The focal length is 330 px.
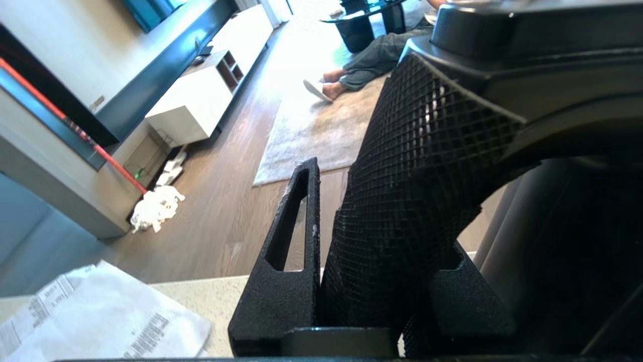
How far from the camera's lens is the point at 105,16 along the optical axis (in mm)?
2349

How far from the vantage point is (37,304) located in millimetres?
521

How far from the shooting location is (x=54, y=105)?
1.95 m

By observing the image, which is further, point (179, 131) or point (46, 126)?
point (179, 131)

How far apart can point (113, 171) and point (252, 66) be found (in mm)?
2110

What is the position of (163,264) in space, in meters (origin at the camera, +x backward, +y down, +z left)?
(-1.836, 0.452, 0.906)

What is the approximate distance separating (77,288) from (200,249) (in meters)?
1.34

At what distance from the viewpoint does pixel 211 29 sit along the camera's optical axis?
3582 mm

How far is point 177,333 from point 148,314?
0.07 metres

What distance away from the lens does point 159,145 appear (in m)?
2.62

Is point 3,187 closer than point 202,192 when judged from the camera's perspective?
No

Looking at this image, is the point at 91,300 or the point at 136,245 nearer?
the point at 91,300

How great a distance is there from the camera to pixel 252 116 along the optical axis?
2.77 m

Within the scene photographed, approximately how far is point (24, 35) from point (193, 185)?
4.101ft

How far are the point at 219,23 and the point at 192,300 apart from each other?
4.04 metres

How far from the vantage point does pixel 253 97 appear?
3.05m

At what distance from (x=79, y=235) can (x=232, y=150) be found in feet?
4.36

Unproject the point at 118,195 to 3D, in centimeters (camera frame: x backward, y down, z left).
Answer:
(-216.9, 6.8, 137.3)

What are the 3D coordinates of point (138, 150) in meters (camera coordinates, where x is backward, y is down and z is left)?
(-2.420, -0.263, 1.375)

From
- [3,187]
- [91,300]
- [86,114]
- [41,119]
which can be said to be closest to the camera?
[91,300]

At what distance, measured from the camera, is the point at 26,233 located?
266.2cm

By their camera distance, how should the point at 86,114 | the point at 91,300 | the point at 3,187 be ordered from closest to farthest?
1. the point at 91,300
2. the point at 86,114
3. the point at 3,187

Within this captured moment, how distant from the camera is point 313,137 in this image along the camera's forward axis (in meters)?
2.18
